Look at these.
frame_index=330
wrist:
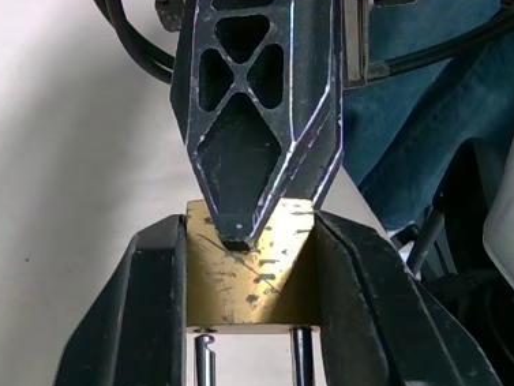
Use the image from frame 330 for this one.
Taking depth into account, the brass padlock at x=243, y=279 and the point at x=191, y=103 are 1.3in apart.
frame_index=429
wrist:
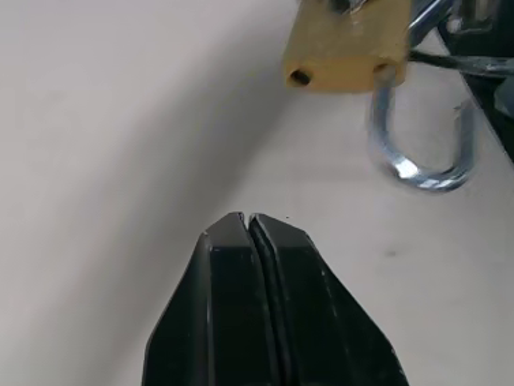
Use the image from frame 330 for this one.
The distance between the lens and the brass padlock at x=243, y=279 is 3.5in.
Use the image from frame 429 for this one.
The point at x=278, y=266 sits 2.9in from the camera.
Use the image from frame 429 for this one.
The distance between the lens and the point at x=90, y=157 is 12.9in.
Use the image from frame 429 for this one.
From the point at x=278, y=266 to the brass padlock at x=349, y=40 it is 2.1in.
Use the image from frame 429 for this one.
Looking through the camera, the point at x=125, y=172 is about 12.7in away.
